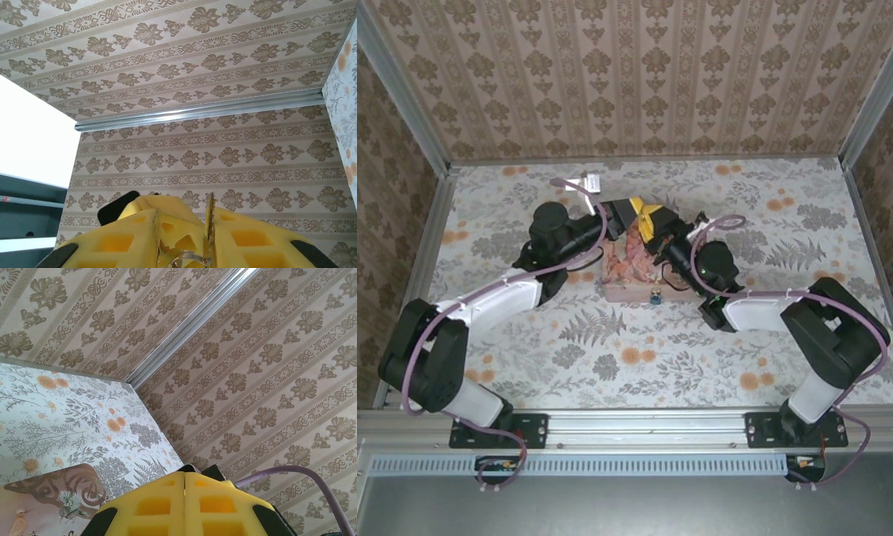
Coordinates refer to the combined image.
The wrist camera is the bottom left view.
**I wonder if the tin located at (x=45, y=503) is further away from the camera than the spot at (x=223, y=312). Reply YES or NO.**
NO

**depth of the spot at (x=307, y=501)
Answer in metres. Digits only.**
0.61

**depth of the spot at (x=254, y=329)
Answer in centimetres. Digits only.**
68

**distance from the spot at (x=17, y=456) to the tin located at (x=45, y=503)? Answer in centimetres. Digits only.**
14

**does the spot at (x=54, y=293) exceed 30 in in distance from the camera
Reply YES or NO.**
NO

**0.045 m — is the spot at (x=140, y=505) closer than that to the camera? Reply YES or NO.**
NO

